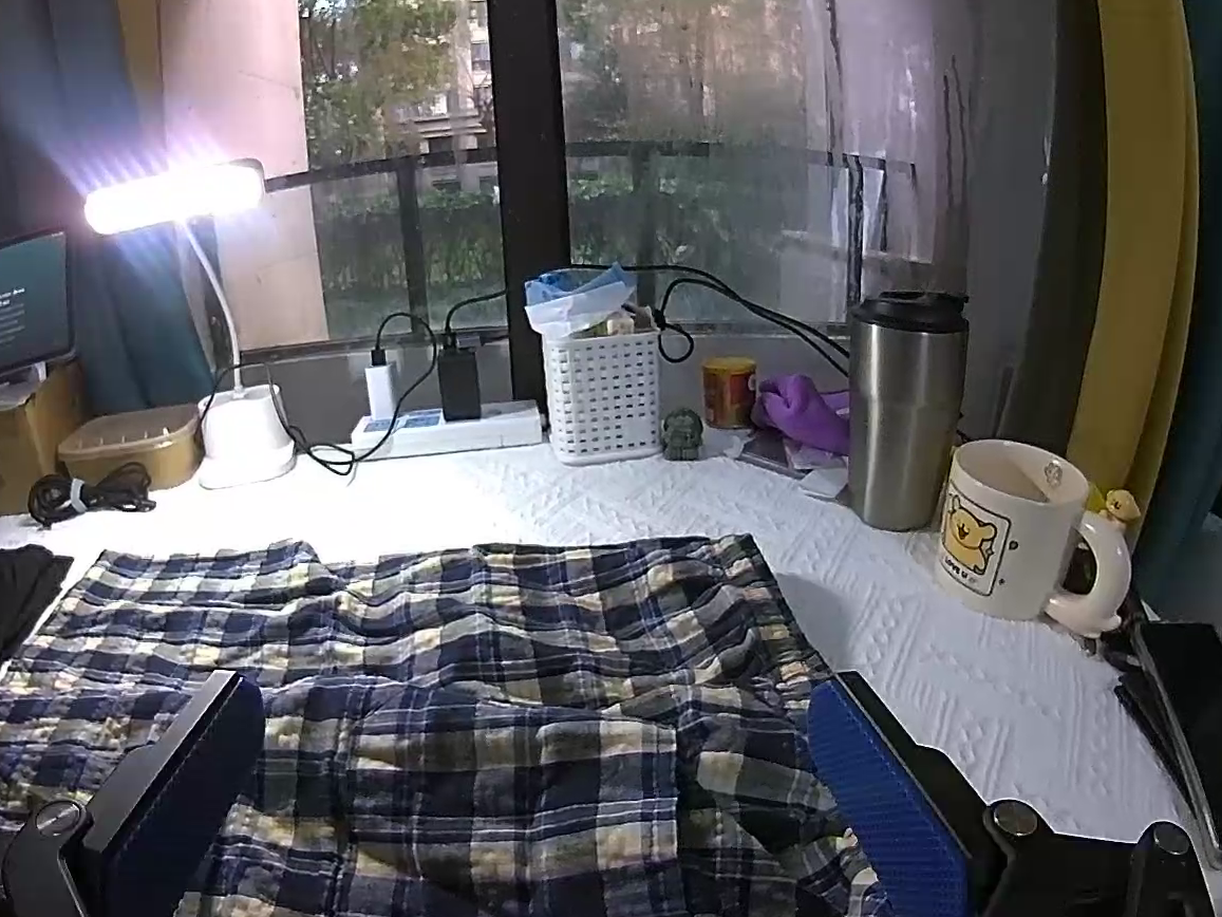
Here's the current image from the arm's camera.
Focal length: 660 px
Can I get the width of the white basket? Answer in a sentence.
The real-world width of the white basket is close to 0.096 m.
